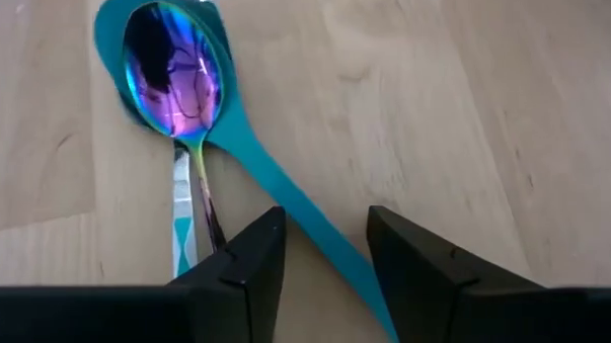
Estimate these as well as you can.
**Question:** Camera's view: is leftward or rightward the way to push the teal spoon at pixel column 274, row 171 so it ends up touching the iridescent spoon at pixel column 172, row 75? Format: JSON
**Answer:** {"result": "leftward"}

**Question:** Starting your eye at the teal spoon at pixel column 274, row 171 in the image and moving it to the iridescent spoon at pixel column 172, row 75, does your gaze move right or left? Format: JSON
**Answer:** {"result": "left"}

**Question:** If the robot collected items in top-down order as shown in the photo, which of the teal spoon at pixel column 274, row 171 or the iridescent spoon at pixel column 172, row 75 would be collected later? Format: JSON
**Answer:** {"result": "the teal spoon"}

